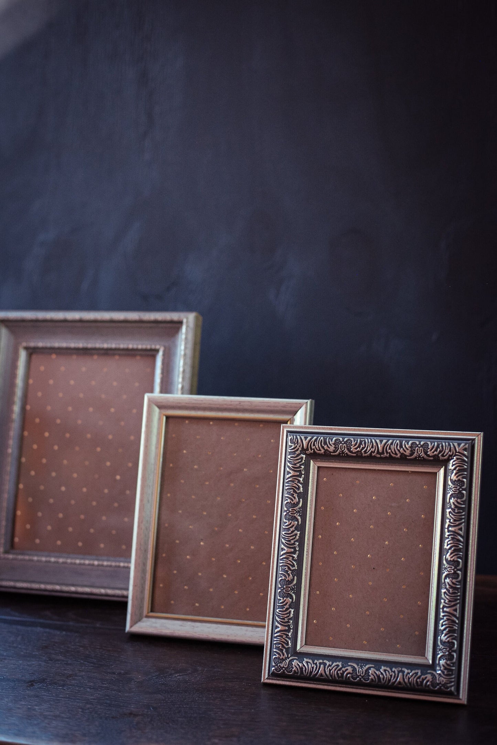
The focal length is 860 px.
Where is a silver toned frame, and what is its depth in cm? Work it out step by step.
Pixel: (443, 568)
Opposite edges: (367, 691), (385, 430)
Span in pixels = √((385 - 367)² + (691 - 430)²) = 262 px
Actual span ≈ 18.7 cm
Depth = focal length × actual span / span in pixels = 860 × 18.7 / 262 = 61.4 cm
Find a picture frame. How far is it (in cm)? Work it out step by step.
Pixel: (374, 562)
Opposite edges: (367, 693), (383, 430)
Span in pixels = √((383 - 367)² + (693 - 430)²) = 263 px
Actual span ≈ 19.0 cm
Depth = focal length × actual span / span in pixels = 860 × 19.0 / 263 = 62.1 cm
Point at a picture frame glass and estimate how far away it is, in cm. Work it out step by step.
Pixel: (79, 452)
Opposite edges: (65, 553), (95, 352)
Span in pixels = √((95 - 65)² + (553 - 352)²) = 203 px
Actual span ≈ 19.1 cm
Depth = focal length × actual span / span in pixels = 860 × 19.1 / 203 = 80.9 cm
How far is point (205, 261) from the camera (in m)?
0.913
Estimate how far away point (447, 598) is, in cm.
59.8
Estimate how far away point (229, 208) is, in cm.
91.2
